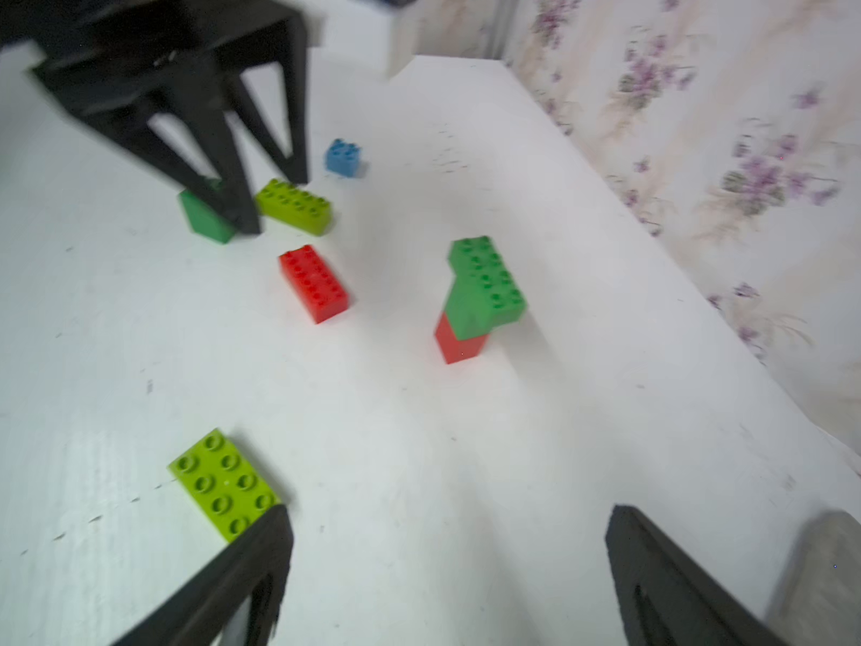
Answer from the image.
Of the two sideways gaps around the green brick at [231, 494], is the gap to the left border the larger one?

no

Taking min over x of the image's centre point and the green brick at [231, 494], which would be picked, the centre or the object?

the object

